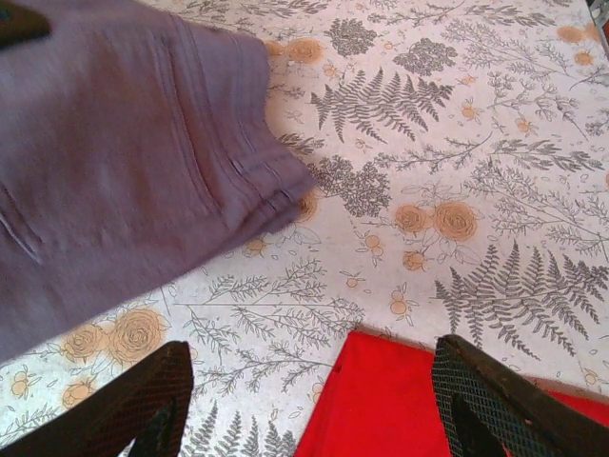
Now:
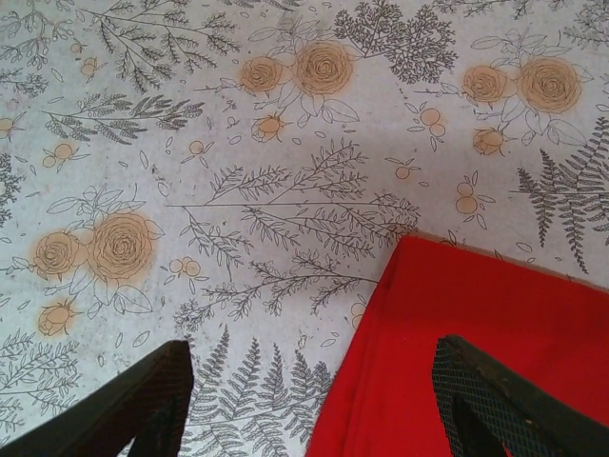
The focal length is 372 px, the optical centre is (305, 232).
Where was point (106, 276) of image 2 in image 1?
[122, 359]
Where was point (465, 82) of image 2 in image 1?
[397, 217]
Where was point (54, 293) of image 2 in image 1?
[79, 373]
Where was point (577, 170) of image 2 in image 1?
[476, 283]
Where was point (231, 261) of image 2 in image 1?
[222, 348]
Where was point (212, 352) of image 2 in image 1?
[203, 423]
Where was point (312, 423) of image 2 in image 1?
out of view
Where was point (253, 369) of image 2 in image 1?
[235, 437]
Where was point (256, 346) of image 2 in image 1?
[238, 417]
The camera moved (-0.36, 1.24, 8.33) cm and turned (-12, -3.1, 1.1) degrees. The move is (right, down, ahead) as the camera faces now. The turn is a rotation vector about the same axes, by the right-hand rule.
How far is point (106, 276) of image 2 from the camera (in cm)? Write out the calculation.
Same point in image 1: (122, 359)
Lens distortion: small
Without the rotation = (122, 359) rotated by (12, 3.1, -1.1) degrees = (156, 278)
Disparity in x = 156 - 106 = 50 px
Pixels from centre = 156 - 305 = -149 px
Depth = (focal length × move right - pixels from centre × move ahead) / disparity = (372 × (-0.36) - (-149) × 8.33) / 50 = (-133.92 - (-1241.17)) / 50 = 1107.25 / 50 = 22.1 cm
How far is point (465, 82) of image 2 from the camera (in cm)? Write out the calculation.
Same point in image 1: (397, 217)
Lens distortion: small
Without the rotation = (397, 217) rotated by (12, 3.1, -1.1) degrees = (421, 134)
Disparity in y = 134 - 82 = 52 px
Pixels from centre = 134 - 232 = -98 px
Depth = (focal length × move down - pixels from centre × move ahead) / disparity = (372 × 1.24 - (-98) × 8.33) / 52 = (461.28 - (-816.34)) / 52 = 1277.62 / 52 = 24.6 cm
